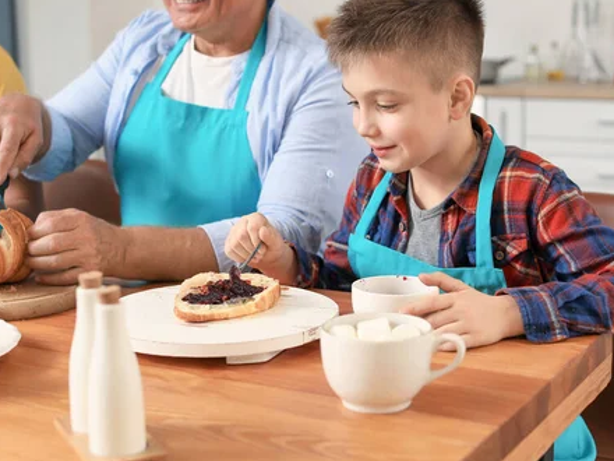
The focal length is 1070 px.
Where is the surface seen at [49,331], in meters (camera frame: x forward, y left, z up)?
(1.44, 0.35, -0.14)

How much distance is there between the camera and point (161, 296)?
1492mm

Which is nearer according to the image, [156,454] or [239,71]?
[156,454]

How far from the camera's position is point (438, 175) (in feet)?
5.26

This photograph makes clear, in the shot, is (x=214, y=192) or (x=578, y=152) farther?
(x=578, y=152)

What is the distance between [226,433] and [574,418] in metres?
0.45

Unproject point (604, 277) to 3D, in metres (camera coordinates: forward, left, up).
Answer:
(1.38, -0.38, -0.06)

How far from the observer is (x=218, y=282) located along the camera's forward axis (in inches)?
56.6

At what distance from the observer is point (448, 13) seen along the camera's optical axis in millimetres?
1553

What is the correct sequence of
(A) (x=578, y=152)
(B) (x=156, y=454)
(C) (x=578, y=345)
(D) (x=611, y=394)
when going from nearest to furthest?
1. (B) (x=156, y=454)
2. (C) (x=578, y=345)
3. (D) (x=611, y=394)
4. (A) (x=578, y=152)

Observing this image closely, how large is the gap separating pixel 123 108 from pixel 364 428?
1.23 m

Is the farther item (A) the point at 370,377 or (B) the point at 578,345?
(B) the point at 578,345

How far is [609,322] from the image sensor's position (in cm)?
136

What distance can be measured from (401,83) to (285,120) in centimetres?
54

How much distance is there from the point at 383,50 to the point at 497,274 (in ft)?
1.14

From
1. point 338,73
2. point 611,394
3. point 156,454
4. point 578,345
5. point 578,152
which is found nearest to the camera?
point 156,454

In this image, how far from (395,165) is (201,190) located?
65cm

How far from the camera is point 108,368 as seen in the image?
0.94m

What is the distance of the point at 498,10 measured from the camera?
4534 millimetres

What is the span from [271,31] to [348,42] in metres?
0.60

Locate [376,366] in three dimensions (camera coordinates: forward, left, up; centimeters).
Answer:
(105, -7, -13)

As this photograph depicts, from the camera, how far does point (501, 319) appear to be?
132 cm

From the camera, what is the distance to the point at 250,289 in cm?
141
